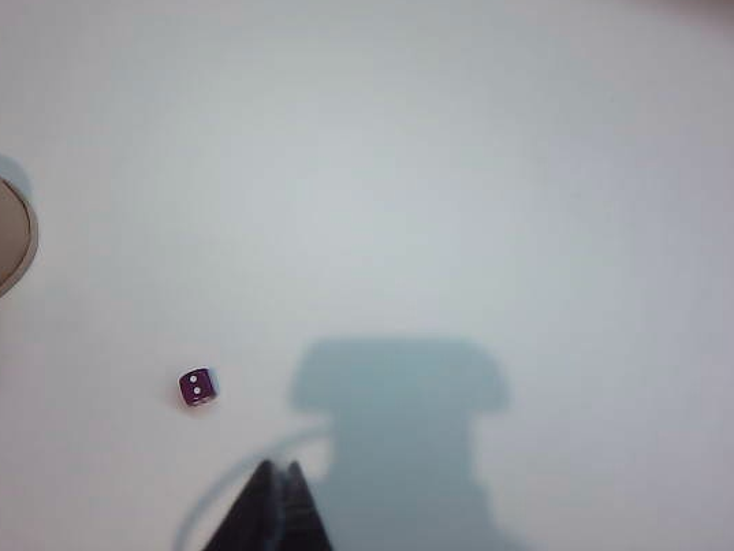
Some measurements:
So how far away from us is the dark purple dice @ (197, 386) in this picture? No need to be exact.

I'd estimate 25 centimeters.

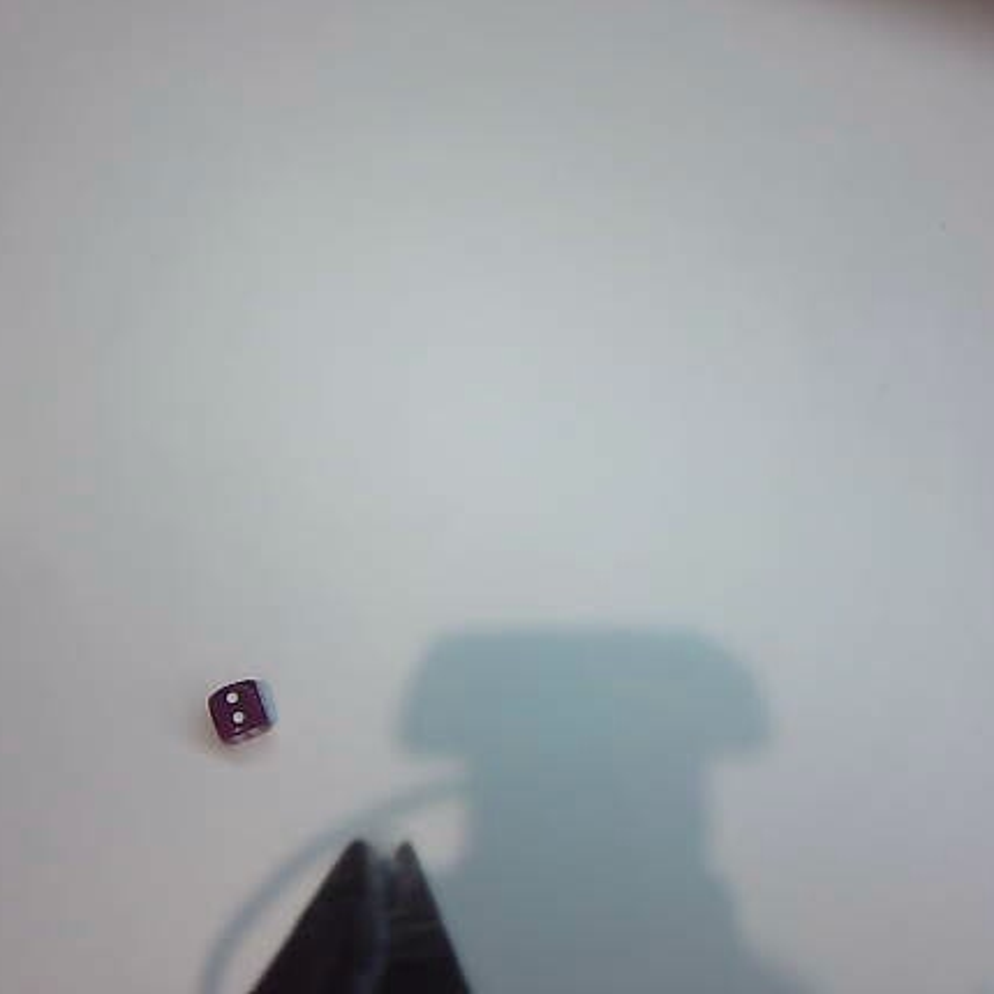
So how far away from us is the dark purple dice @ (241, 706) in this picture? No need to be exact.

I'd estimate 25 centimeters.

